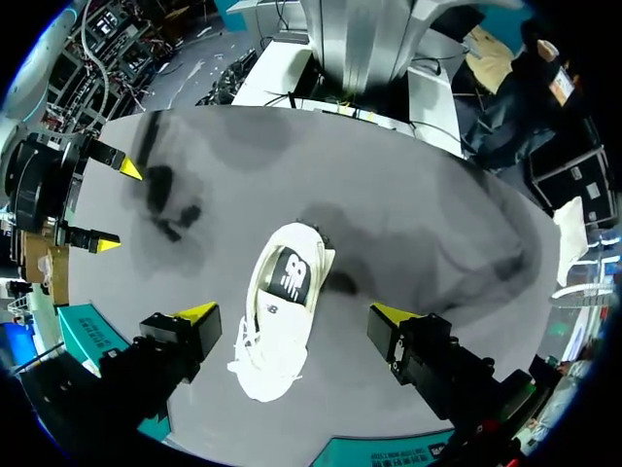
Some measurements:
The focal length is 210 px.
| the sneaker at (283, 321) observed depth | 22.1 centimeters |
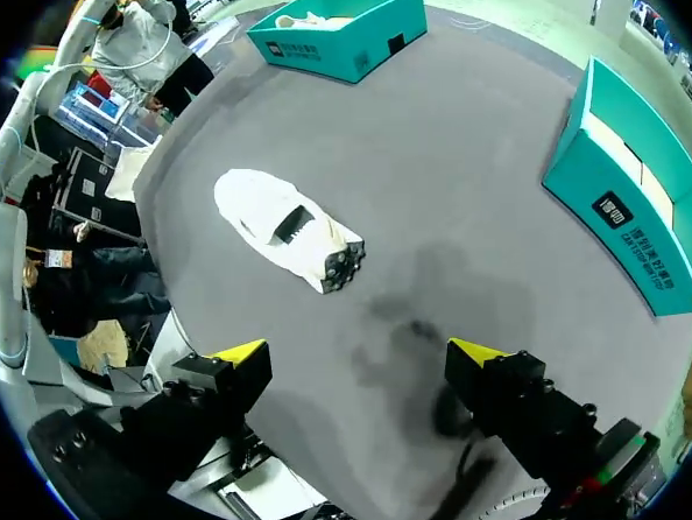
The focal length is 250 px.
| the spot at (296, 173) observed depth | 40.6 centimeters |
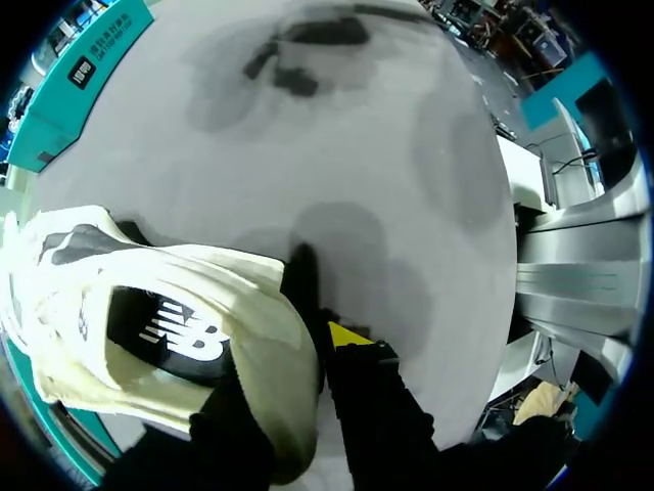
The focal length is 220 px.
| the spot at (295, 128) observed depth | 16.0 centimeters |
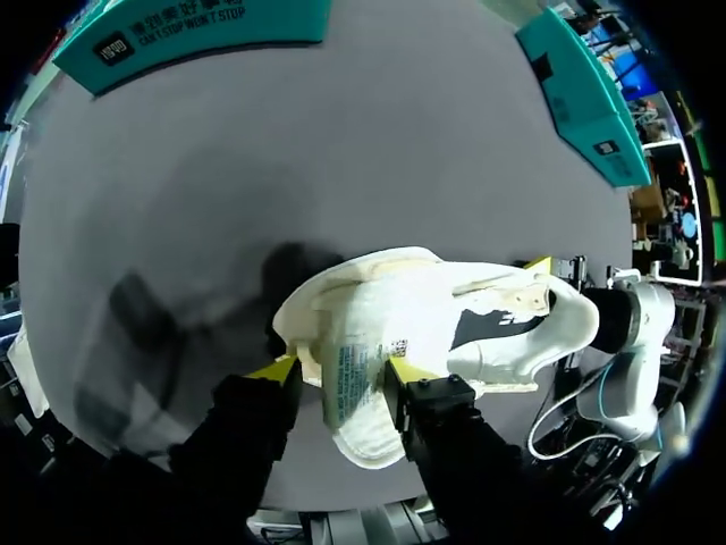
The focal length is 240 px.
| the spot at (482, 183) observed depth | 22.3 centimeters |
